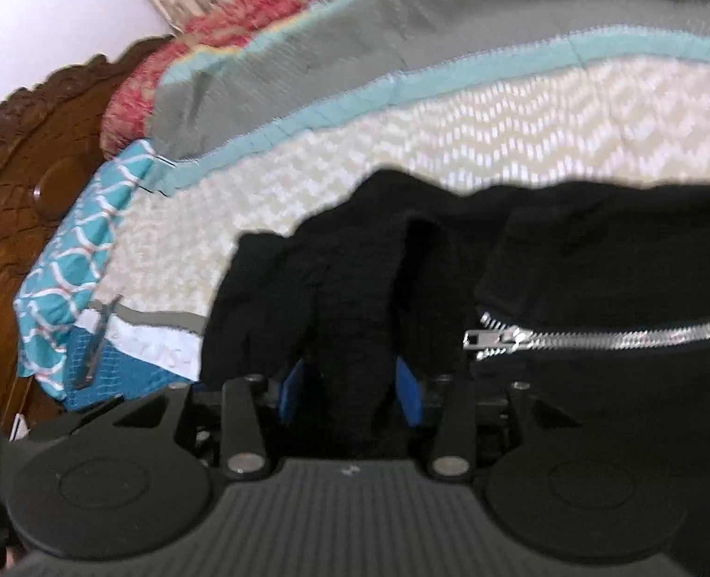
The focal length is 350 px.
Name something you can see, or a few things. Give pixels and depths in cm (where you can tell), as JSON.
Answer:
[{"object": "pants", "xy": [355, 285]}, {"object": "carved brown wooden headboard", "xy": [43, 168]}, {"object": "silver zipper", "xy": [588, 338], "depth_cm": 13.4}]

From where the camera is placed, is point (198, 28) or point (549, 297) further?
point (198, 28)

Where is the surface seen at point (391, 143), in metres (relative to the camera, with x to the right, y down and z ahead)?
(0.038, -0.150, 0.338)

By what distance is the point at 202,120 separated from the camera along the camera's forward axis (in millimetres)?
667

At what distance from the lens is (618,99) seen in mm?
205

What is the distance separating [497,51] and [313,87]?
12.66 inches

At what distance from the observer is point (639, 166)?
0.172 meters

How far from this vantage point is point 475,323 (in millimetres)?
170

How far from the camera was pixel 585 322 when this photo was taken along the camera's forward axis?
0.139m

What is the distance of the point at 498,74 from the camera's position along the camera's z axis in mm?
313

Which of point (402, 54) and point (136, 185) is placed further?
point (136, 185)

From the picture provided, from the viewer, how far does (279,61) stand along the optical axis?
57.8cm

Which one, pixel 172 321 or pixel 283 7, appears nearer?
pixel 172 321

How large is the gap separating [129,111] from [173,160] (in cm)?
26.4

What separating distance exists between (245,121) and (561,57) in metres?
0.575

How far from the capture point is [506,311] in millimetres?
164

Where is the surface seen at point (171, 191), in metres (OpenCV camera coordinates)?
(-0.397, -0.209, 0.660)

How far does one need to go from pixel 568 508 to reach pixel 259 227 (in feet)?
1.215
